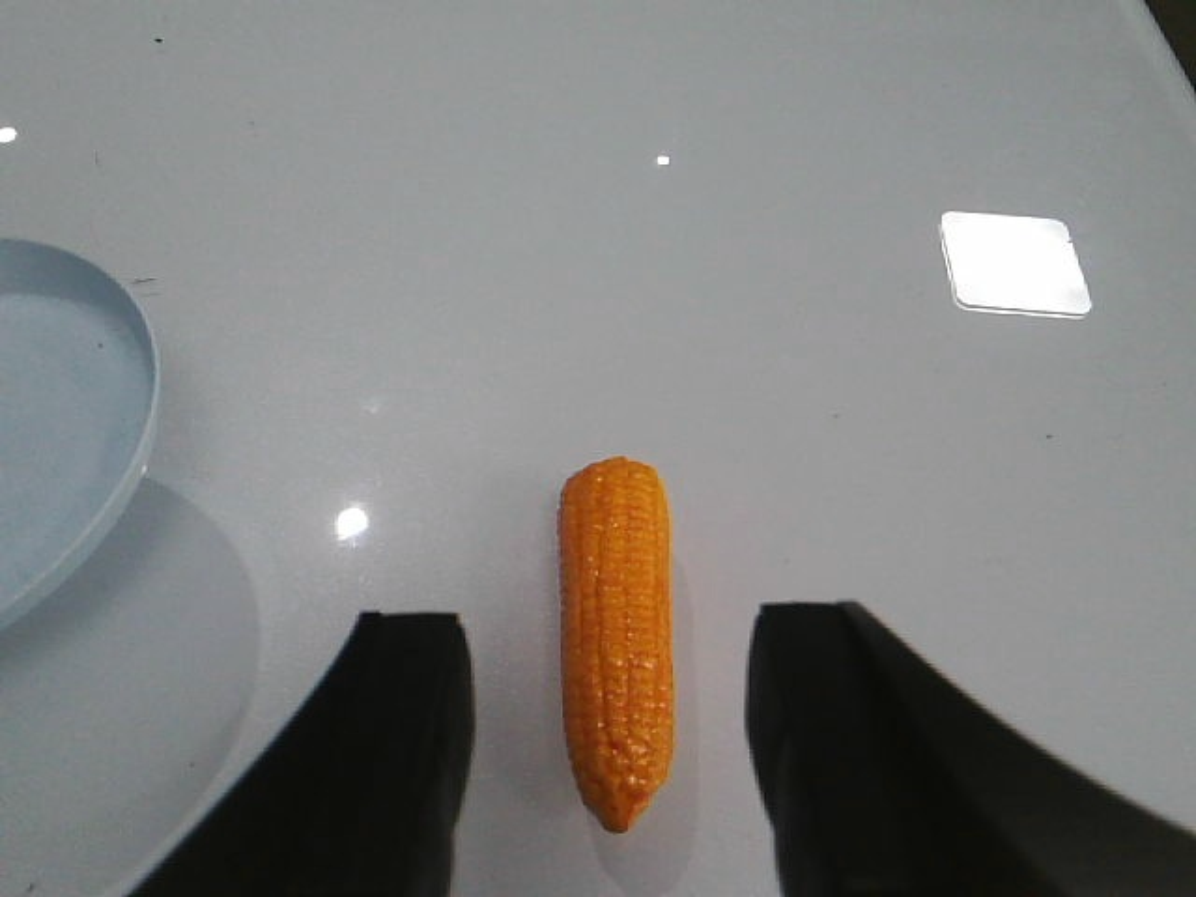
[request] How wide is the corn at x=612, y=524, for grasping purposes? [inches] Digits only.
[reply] 1.5
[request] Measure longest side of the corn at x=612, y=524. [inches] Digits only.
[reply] 5.3
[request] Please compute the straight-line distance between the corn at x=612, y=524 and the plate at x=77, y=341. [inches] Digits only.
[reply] 10.9
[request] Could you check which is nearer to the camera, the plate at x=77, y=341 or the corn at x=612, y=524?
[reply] corn
